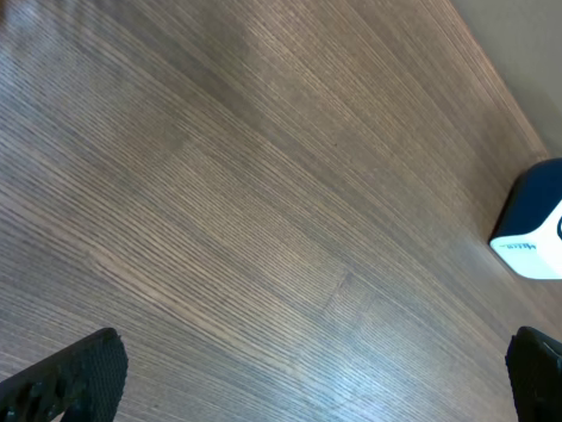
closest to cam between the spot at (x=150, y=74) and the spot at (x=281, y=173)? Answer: the spot at (x=150, y=74)
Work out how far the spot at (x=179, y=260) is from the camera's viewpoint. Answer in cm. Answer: ~26.2 cm
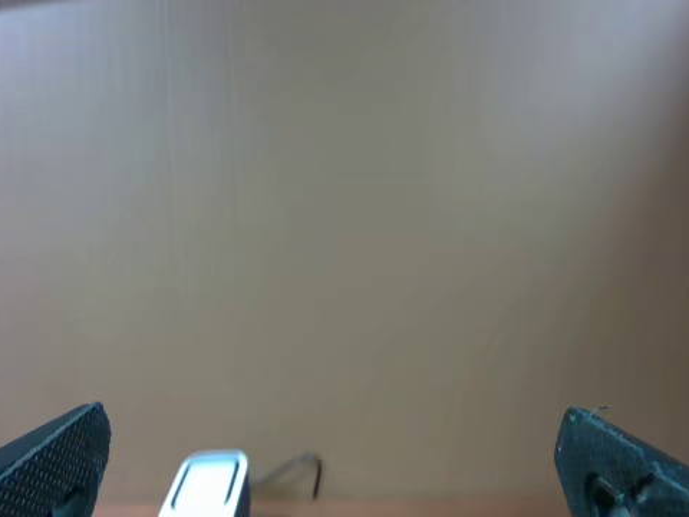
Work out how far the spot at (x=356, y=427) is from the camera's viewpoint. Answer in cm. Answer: ~63.7 cm
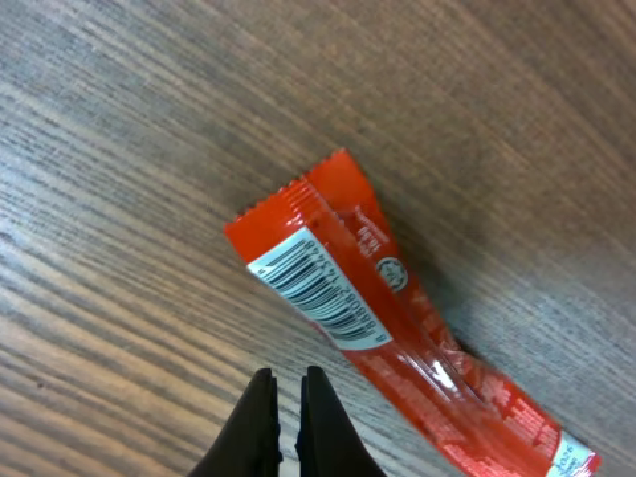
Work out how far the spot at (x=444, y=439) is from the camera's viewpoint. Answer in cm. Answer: ~12.6 cm
